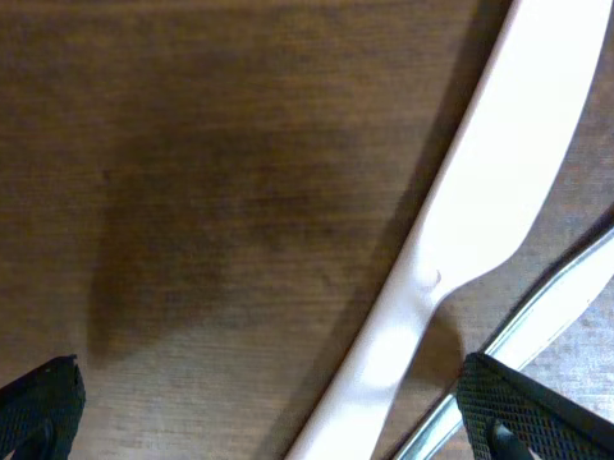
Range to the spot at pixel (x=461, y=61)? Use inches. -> Roughly 3.5in from the viewpoint.
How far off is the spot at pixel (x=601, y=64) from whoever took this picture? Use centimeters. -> 9.0cm from the camera.
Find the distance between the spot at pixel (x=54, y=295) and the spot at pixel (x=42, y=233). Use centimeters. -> About 1.6cm apart.
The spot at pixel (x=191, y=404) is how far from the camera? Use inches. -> It's roughly 4.1in from the lens.
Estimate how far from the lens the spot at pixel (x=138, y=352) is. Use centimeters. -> It's 10.0cm away.
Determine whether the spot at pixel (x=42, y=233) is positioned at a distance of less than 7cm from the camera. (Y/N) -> N
